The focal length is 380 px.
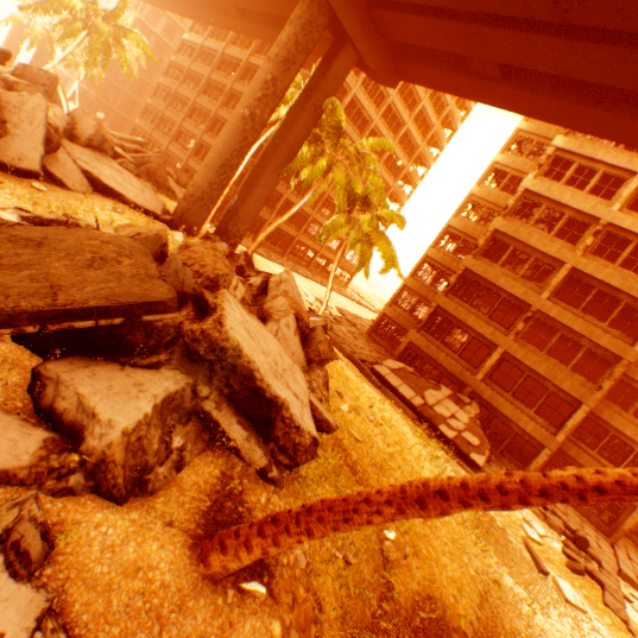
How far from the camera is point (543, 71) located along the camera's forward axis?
1541cm

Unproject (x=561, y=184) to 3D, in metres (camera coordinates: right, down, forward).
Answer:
(14.65, -8.20, 22.78)

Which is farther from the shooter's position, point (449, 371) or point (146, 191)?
point (449, 371)

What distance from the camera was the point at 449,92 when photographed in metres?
21.1

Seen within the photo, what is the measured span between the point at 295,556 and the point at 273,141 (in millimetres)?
20355

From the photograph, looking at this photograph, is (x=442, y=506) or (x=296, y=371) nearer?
(x=442, y=506)

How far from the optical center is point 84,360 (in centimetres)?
567

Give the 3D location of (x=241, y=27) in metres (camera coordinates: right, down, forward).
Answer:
(-6.81, -25.69, 31.86)

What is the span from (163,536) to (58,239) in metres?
4.70

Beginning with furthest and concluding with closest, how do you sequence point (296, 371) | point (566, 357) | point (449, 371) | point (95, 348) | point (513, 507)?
1. point (566, 357)
2. point (449, 371)
3. point (296, 371)
4. point (95, 348)
5. point (513, 507)

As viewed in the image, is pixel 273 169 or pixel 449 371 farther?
pixel 449 371

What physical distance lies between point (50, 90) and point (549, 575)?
29.3 metres

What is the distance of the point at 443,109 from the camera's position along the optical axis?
152 ft

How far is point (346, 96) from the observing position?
117 feet

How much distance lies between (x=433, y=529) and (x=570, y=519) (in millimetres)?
15207

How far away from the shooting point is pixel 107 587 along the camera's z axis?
3.90 metres

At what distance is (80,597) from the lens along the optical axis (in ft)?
12.2

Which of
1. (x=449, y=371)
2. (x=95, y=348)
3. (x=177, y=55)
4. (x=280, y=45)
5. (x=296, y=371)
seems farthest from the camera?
(x=177, y=55)

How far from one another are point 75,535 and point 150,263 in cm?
392

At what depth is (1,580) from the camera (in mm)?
2625

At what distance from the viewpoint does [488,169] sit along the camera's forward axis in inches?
1185

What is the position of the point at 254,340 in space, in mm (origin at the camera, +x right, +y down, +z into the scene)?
(-1228, 382, 7258)

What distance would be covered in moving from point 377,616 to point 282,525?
472 cm
